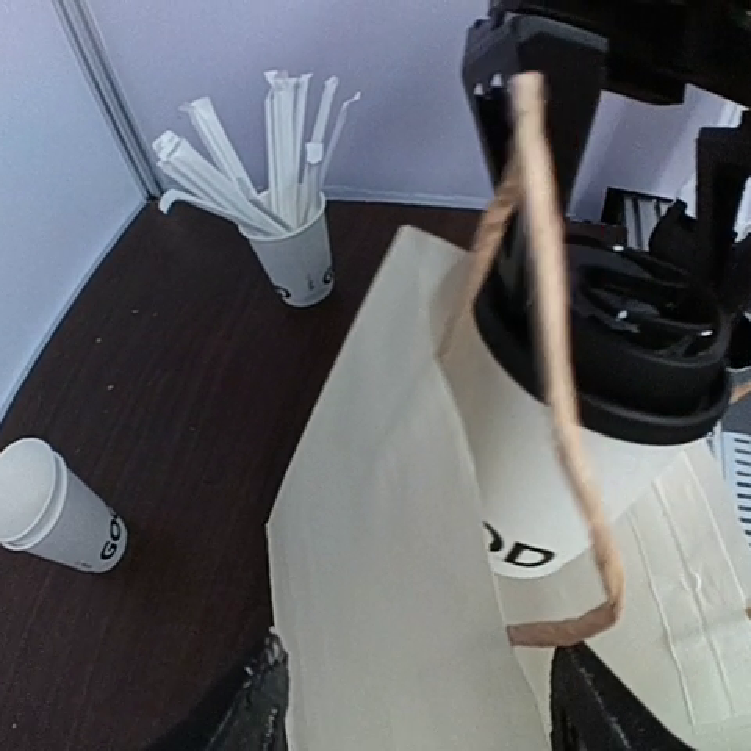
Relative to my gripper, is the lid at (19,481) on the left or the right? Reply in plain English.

Left for the lid at (19,481).

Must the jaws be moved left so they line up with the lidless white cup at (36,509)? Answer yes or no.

Yes

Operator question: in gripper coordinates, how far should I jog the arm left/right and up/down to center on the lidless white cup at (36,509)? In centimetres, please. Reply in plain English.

The in-plane displacement from the gripper axis to the lidless white cup at (36,509) amounts to 28.4 centimetres to the left and 12.4 centimetres down.

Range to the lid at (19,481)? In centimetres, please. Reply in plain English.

The camera is 33.5 centimetres from the lid at (19,481).

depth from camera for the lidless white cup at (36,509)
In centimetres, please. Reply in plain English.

I'd estimate 31.7 centimetres.

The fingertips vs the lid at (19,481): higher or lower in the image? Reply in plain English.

In the image, the fingertips appear lower than the lid at (19,481).

